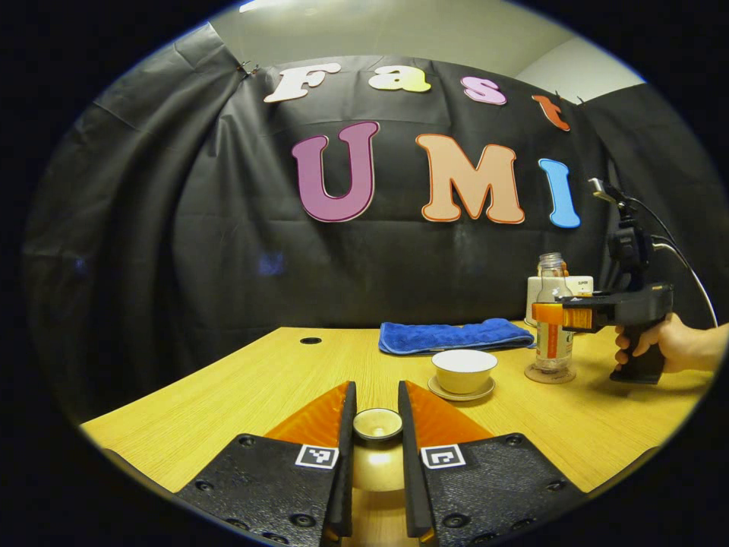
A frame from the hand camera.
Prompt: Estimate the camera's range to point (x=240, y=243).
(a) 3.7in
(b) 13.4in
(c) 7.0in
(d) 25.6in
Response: d

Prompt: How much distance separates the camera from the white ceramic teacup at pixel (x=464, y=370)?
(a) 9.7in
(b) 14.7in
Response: a

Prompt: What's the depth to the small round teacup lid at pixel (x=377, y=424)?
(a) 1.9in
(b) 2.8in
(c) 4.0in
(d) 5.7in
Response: c

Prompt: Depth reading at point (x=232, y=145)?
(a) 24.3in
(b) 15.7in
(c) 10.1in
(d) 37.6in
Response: a

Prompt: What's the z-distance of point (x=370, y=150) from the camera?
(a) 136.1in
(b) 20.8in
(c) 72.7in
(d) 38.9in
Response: b

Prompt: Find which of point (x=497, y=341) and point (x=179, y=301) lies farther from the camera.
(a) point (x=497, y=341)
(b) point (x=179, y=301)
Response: b

